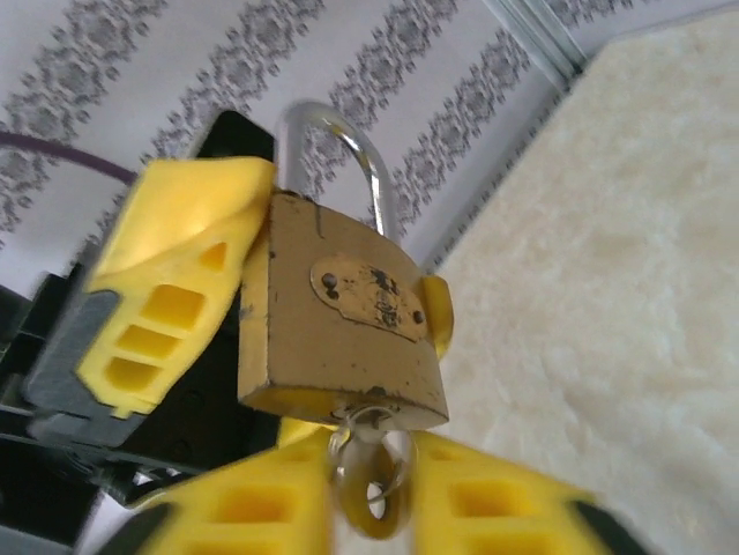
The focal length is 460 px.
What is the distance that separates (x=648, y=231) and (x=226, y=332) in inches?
14.12

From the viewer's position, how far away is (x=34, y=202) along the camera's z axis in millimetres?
521

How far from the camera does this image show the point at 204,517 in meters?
0.06

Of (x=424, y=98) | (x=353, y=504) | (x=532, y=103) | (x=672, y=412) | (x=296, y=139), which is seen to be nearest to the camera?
(x=353, y=504)

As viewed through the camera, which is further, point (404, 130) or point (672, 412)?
point (404, 130)

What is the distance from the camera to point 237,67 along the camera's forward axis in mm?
544

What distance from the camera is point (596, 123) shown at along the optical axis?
0.51 meters

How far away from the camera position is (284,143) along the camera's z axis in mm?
102

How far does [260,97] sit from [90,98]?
0.620 ft

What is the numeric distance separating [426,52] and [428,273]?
308 millimetres

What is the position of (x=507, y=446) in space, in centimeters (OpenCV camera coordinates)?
(11.2, 13.3, 36.7)

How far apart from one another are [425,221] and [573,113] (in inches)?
9.28

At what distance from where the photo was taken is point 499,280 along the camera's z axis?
0.49 m

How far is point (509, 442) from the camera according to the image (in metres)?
0.37

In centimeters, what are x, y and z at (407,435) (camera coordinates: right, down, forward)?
(0.7, 2.9, 8.7)

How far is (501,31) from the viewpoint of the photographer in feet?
2.05

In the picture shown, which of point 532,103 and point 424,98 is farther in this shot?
point 532,103

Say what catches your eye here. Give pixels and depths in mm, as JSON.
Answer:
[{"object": "padlock", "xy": [335, 335], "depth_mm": 81}, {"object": "key", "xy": [372, 486], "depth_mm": 88}]
